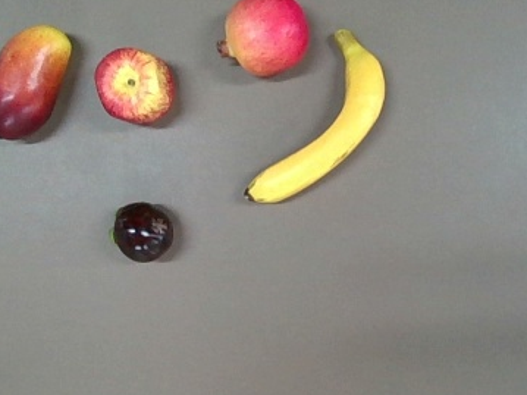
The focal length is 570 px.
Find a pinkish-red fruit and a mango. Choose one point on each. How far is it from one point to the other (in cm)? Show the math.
Pinkish-red fruit: pixel (266, 25), depth ~ 51.1 cm
Mango: pixel (25, 80), depth ~ 54.6 cm
Offset in the image plane ~ 23.5 cm
Depth offset = 54.6 - 51.1 = 3.5 cm
Distance = sqrt(offset in the image plane**2 + depth offset**2) = sqrt(23.5**2 + 3.5**2) = 23.8 cm
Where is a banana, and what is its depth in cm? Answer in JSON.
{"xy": [316, 160], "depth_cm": 55.7}
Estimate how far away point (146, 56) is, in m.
0.531
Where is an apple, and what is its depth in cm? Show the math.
Position in the image: (135, 88)
Opposite edges: (96, 73), (174, 99)
Apparent size = sqrt((174 - 96)**2 + (99 - 73)**2) = 82 px
Real size ~ 7.6 cm
Depth = focal length * real size / apparent size = 570 * 7.6 / 82 = 52.8 cm
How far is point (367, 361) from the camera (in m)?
0.620
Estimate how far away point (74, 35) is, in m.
0.589
